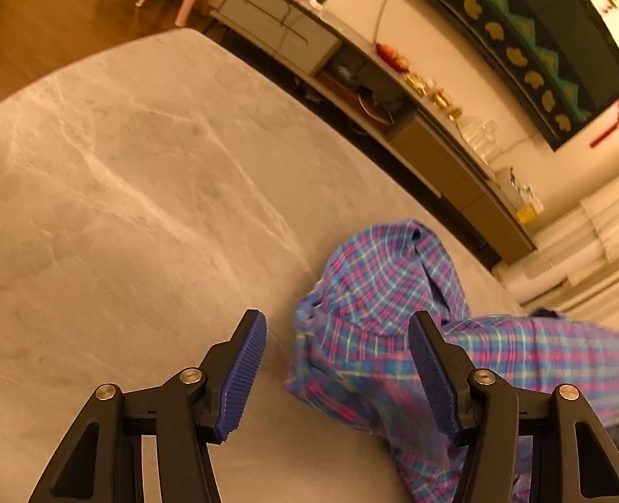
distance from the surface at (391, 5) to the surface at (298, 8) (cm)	47
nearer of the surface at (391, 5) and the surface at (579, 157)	surface at (391, 5)
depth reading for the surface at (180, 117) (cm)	29
